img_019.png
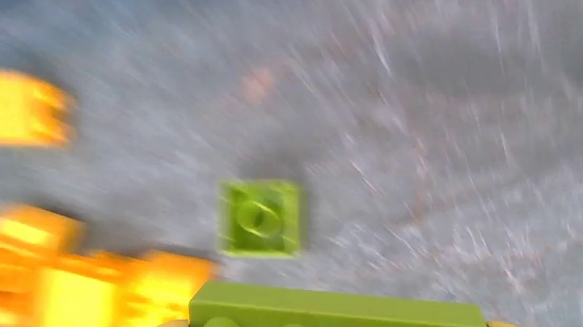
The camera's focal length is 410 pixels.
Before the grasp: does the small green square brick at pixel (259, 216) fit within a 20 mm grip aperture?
No.
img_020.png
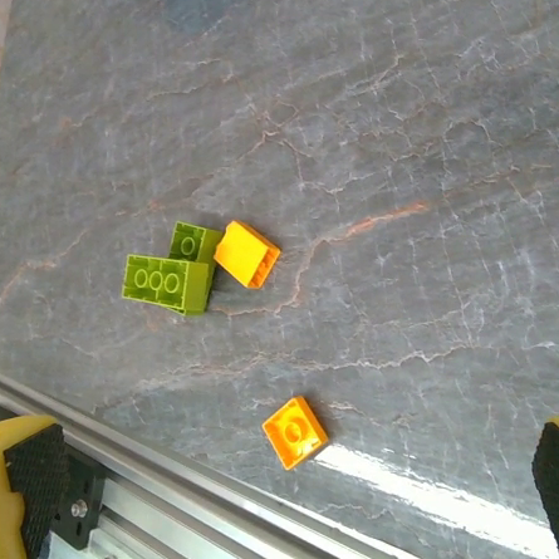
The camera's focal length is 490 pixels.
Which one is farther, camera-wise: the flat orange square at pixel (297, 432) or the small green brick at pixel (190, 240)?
small green brick
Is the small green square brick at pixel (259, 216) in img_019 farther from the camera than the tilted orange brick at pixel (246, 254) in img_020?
No.
